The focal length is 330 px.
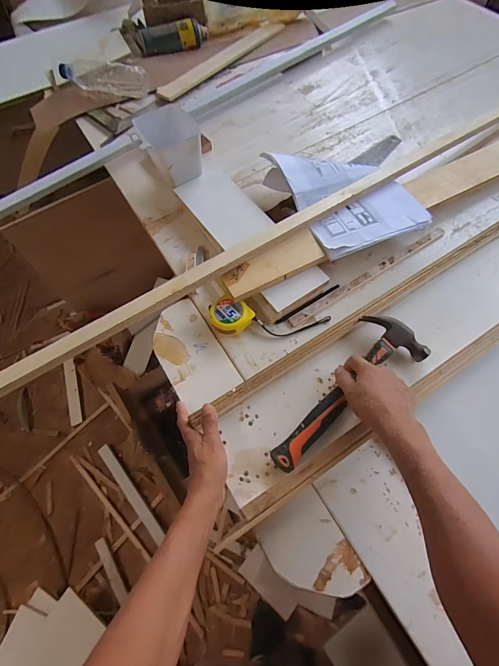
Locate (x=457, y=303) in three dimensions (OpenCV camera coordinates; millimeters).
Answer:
(345, -49, 544)

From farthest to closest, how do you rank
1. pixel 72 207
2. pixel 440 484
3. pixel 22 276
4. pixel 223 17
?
pixel 22 276, pixel 72 207, pixel 223 17, pixel 440 484

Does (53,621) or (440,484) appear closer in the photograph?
(440,484)

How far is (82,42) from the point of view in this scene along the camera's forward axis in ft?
4.886

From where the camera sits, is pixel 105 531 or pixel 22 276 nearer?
pixel 105 531

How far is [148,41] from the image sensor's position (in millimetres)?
880

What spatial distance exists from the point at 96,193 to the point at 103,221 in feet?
0.391

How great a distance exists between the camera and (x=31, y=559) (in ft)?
3.714

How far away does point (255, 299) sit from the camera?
568mm

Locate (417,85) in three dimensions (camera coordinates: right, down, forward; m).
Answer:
(0.423, -0.622, 0.824)

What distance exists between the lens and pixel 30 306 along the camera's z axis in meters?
1.665

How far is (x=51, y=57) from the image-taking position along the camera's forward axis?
1458 mm

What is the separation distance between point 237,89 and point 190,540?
0.960m

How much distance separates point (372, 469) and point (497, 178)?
60.7cm

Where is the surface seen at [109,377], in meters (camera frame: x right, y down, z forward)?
(-0.538, 0.171, 1.261)

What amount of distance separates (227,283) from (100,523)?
3.544ft

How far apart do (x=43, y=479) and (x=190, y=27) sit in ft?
5.098

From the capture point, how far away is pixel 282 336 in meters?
0.559

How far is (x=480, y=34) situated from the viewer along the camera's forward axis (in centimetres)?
90.4

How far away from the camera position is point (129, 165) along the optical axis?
2.457 feet

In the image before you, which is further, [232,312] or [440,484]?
[232,312]

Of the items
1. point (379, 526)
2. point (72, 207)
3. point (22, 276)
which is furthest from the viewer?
point (22, 276)

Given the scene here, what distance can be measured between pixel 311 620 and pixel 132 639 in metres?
0.970
